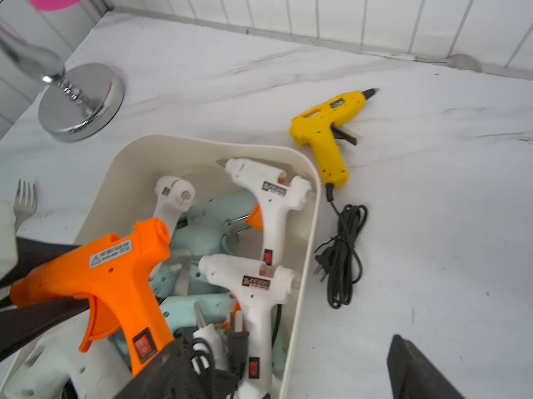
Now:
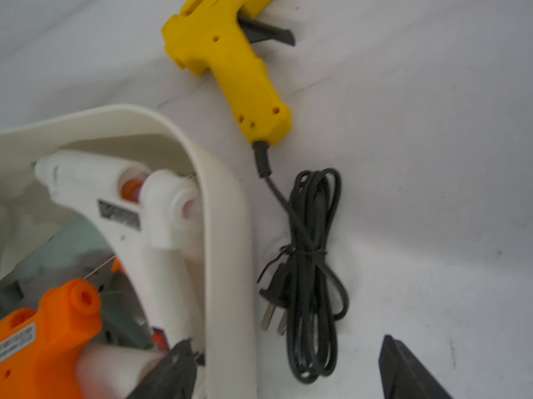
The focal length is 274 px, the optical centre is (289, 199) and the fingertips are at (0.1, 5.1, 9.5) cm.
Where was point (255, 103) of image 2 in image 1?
[333, 165]
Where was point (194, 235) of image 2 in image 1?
[305, 208]
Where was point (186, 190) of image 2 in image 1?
[309, 187]
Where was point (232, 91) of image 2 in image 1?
[321, 157]
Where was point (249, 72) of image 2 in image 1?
[332, 151]
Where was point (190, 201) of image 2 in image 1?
[308, 191]
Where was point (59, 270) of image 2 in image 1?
[214, 215]
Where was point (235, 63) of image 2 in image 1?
[326, 145]
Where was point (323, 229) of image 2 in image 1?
[354, 234]
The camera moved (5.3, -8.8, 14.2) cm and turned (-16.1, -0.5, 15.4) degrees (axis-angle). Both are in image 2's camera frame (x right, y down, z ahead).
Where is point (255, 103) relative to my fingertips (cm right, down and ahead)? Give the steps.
Same point in image 1: (333, 165)
Lens distortion: small
Without the rotation = (333, 165) rotated by (16.1, 0.5, -15.4) degrees = (317, 70)
Disparity in x = 317 - 255 = 62 px
Pixels from centre = 317 - 289 = 28 px
Depth = (focal length · move right - pixels from centre · move ahead) / disparity = (274 · 5.3 - 28 · 14.2) / 62 = (1452.2 - 397.6) / 62 = 1054.6 / 62 = 17.0 cm
Right of the camera ≈ -2.1 cm
Down from the camera ≈ -5.5 cm
Offset = (right, down, depth) - fingertips = (-2.1, -5.5, 17.0) - (0.1, 5.1, 9.5) = (-2.2, -10.6, 7.5) cm
Between the fingers? no
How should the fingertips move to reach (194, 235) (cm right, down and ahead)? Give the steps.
Same point in image 1: (305, 208)
Lens distortion: small
Without the rotation = (305, 208) rotated by (16.1, 0.5, -15.4) degrees = (299, 125)
Disparity in y = 125 - 235 = -110 px
Pixels from centre = 125 - 199 = -74 px
Depth = (focal length · move down - pixels from centre · move ahead) / disparity = (274 · (-8.8) - (-74) · 14.2) / (-110) = (-2411.2 - (-1050.8)) / (-110) = -1360.4 / (-110) = 12.4 cm
Right of the camera = (x - centre x) · depth / focal length = (194 - 289) · 12.4 / 274 = -4.3 cm
Down from the camera = (y - centre y) · depth / focal length = (235 - 199) · 12.4 / 274 = 1.6 cm
Offset = (right, down, depth) - fingertips = (-4.3, 1.6, 12.4) - (0.1, 5.1, 9.5) = (-4.4, -3.5, 2.9) cm
Between the fingers? no
